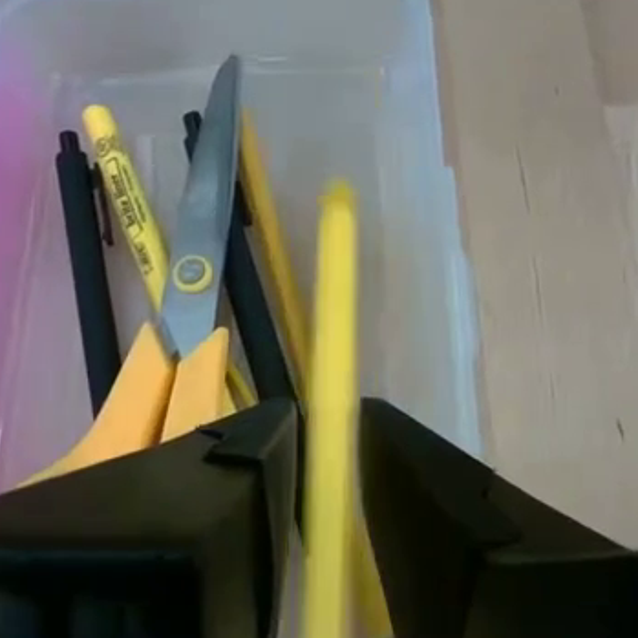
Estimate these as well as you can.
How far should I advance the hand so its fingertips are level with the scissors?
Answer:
4.0 cm
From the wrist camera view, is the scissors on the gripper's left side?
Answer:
yes
